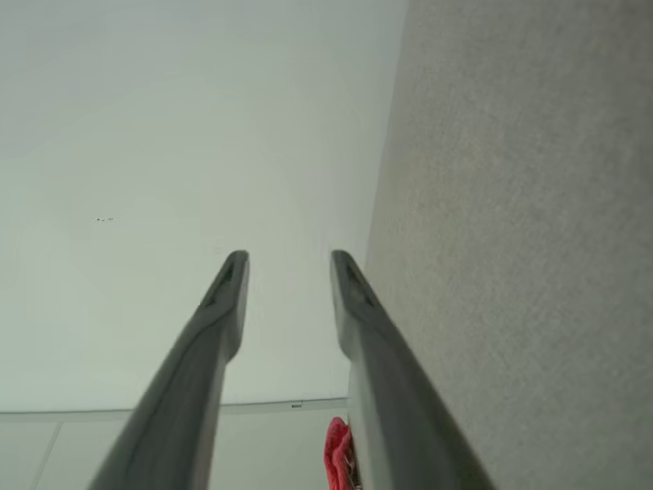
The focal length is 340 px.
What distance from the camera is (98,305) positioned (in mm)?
717

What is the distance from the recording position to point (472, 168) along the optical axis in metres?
0.201

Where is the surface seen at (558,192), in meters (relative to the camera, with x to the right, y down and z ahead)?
(0.096, -0.022, 0.148)

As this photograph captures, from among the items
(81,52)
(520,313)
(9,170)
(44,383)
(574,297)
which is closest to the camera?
(574,297)

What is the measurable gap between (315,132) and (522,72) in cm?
45.5

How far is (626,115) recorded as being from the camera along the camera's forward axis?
120mm

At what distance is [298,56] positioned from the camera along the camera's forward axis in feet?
1.699

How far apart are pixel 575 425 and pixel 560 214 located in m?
0.089

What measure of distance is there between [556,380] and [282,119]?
52.7cm

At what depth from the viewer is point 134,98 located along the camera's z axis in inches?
20.13

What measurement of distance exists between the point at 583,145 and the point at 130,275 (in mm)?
777

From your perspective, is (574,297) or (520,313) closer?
(574,297)

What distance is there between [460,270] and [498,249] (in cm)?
3.6

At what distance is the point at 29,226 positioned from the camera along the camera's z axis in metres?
0.597

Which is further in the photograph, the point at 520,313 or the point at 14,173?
the point at 14,173

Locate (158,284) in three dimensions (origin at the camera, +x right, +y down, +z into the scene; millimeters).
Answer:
(-381, 91, 715)

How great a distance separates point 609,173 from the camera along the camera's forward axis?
0.418 ft

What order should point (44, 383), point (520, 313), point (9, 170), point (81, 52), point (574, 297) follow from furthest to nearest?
point (44, 383) > point (9, 170) > point (81, 52) > point (520, 313) > point (574, 297)

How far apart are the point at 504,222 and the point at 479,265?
31 millimetres

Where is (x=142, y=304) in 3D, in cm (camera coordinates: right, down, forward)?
(-43.3, 14.1, 73.5)

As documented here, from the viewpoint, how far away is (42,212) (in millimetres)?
585

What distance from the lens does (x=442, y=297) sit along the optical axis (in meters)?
0.237

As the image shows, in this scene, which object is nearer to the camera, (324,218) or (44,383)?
(324,218)
